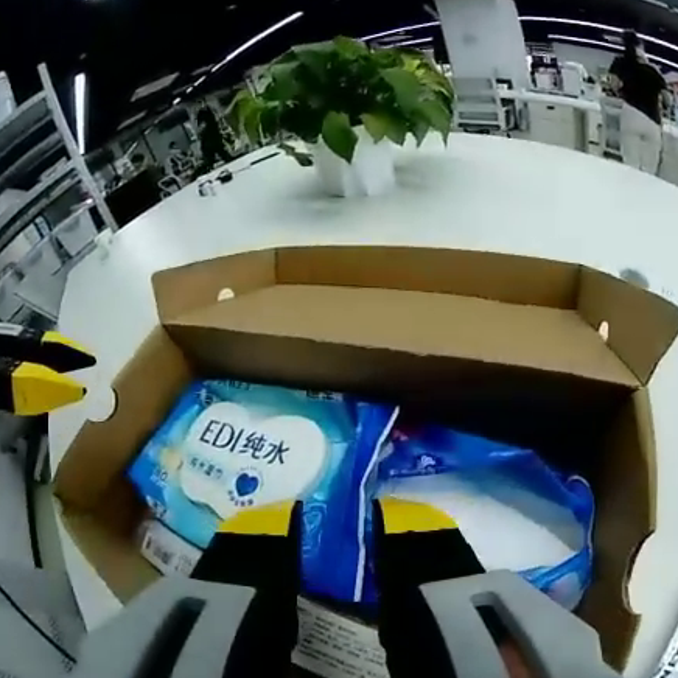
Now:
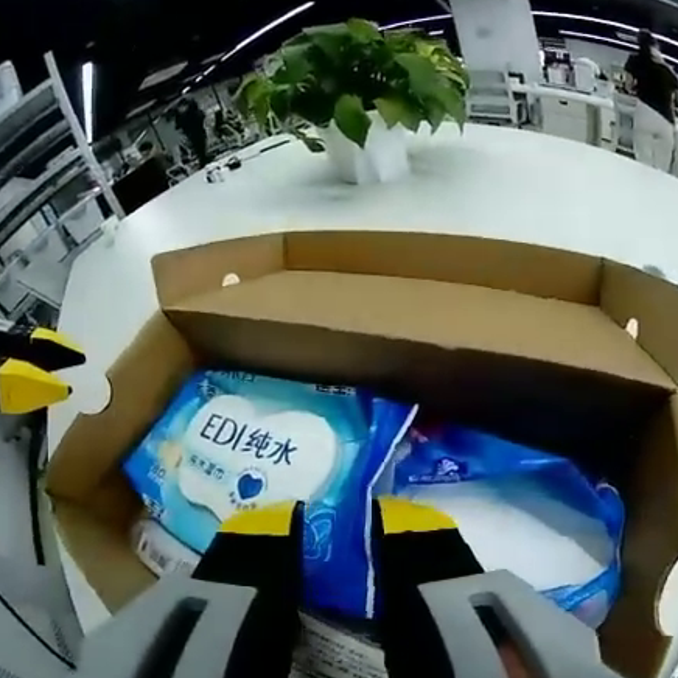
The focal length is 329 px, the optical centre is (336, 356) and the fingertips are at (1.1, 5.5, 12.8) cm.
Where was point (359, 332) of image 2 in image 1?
[344, 342]
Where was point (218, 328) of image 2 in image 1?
[214, 341]
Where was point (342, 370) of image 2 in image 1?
[329, 378]
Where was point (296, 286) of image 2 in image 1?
[286, 300]
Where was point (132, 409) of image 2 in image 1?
[135, 418]
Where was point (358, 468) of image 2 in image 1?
[346, 466]
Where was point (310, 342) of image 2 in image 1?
[299, 353]
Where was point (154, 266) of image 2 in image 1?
[154, 282]
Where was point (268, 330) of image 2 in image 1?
[260, 342]
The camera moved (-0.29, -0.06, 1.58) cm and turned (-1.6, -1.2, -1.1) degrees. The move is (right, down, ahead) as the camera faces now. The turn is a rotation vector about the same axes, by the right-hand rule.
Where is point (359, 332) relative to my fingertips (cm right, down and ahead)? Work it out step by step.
In image 1: (344, 342)
Lens distortion: small
Corrected for the turn = (344, 342) rotated by (1.6, 1.2, 1.1) degrees = (351, 333)
Parallax in x = 351 - 359 = -8 px, too small to triangulate
Depth by eye: about 13.7 cm
Right of the camera = (x - centre x) * depth / focal length = (359 - 336) * 13.7 / 329 = 1.0 cm
Down from the camera = (y - centre y) * depth / focal length = (332 - 356) * 13.7 / 329 = -1.0 cm
From the fingertips = (right, down, depth) - fingertips = (1.0, -1.0, 13.7) - (1.1, 5.5, 12.8) = (-0.1, -6.5, 0.9) cm
Between the fingers? no
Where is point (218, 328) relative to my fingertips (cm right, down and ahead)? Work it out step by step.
In image 1: (214, 341)
Lens distortion: small
Corrected for the turn = (214, 341) rotated by (1.6, 1.2, 1.1) degrees = (222, 330)
Parallax in x = 222 - 218 = 4 px, too small to triangulate
Depth by eye: about 18.8 cm
Right of the camera: about -7.1 cm
Down from the camera: about -1.7 cm
From the fingertips = (right, down, depth) - fingertips = (-7.1, -1.7, 18.8) - (1.1, 5.5, 12.8) = (-8.2, -7.2, 6.0) cm
Between the fingers? no
